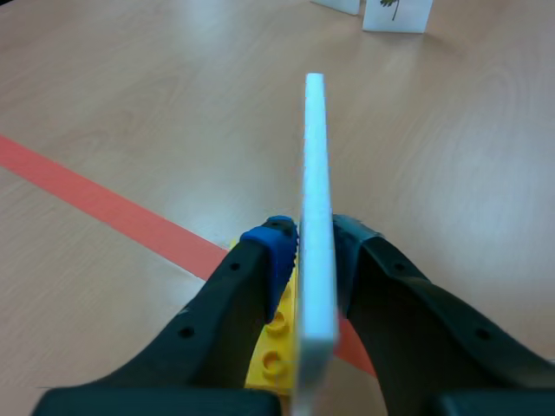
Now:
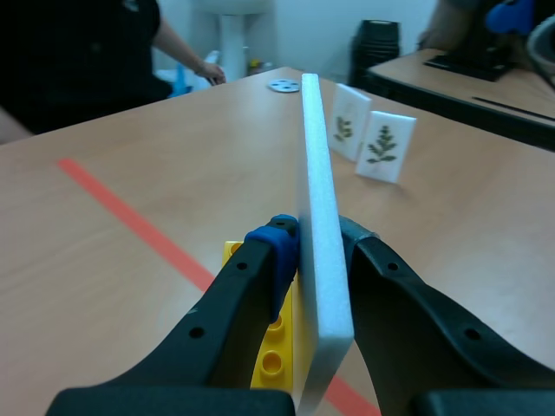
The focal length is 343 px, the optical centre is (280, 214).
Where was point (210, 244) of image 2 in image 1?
[170, 181]
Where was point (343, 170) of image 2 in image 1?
[344, 29]
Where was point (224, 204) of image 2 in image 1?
[178, 112]
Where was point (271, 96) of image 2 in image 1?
out of view
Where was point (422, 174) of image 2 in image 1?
[458, 13]
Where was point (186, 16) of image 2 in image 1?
out of view
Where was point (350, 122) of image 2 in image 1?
out of view
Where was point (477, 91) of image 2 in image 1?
out of view
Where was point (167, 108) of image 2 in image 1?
out of view
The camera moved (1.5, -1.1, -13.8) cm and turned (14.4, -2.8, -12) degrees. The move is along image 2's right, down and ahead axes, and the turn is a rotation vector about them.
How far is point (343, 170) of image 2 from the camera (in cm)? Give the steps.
Match in image 1: (344, 29)
Lens distortion: small
Corrected for the turn = (344, 29) rotated by (-14.4, 2.8, 12) degrees = (381, 144)
Disparity in x = 381 - 343 = 38 px
Pixels from centre = 381 - 280 = 101 px
Depth = (focal length * move right - pixels from centre * move ahead) / disparity = (343 * 1.5 - 101 * (-13.8)) / 38 = (514.5 - (-1393.8)) / 38 = 1908.3 / 38 = 50.2 cm
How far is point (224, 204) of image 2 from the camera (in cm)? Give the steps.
Match in image 1: (178, 112)
Lens distortion: small
Corrected for the turn = (178, 112) rotated by (-14.4, 2.8, 12) degrees = (214, 185)
Disparity in y = 185 - 204 = -19 px
Pixels from centre = 185 - 214 = -29 px
Depth = (focal length * move down - pixels from centre * move ahead) / disparity = (343 * (-1.1) - (-29) * (-13.8)) / (-19) = (-377.3 - 400.2) / (-19) = -777.5 / (-19) = 40.9 cm
